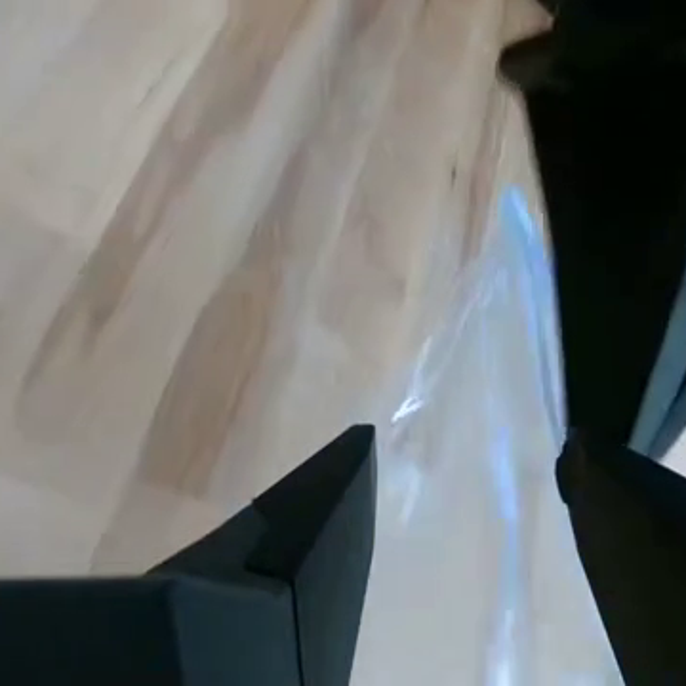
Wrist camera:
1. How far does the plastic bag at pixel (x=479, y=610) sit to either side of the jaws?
It's 1.9 cm to the right.
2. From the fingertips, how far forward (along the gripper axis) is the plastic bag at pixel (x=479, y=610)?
Approx. 13.6 cm.
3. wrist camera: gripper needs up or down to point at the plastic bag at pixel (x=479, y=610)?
Direction: down.
